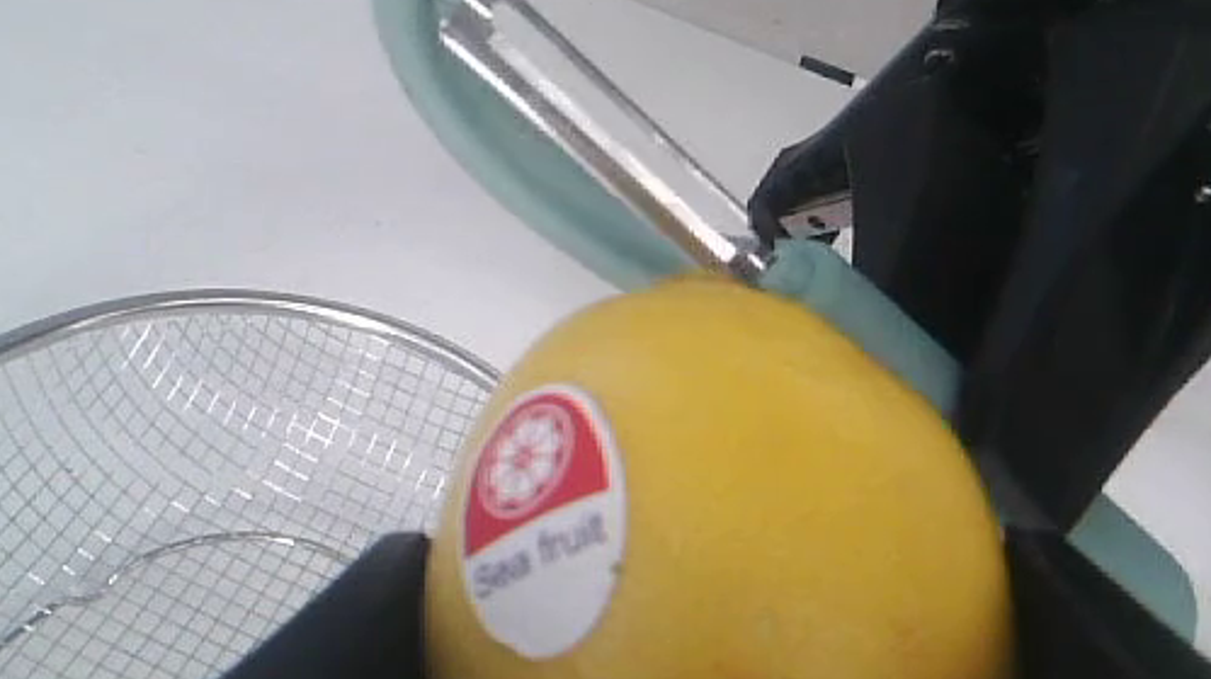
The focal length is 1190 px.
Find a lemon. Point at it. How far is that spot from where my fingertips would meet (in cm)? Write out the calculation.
Where the fingertips would meet: pixel (722, 615), depth ≈ 12.0 cm
Lemon: pixel (734, 619), depth ≈ 9.3 cm
Ahead = object depth - fingertip depth = 9.3 - 12.0 = -2.7 cm
Right of the fingertips ≈ 0.1 cm
Down from the fingertips ≈ -0.7 cm
Distance = √(ahead² + right² + down²) = √((-2.7)² + 0.1² + (-0.7)²) = 2.8 cm
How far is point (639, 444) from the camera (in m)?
0.100
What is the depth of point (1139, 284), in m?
0.150
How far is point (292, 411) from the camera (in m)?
0.371
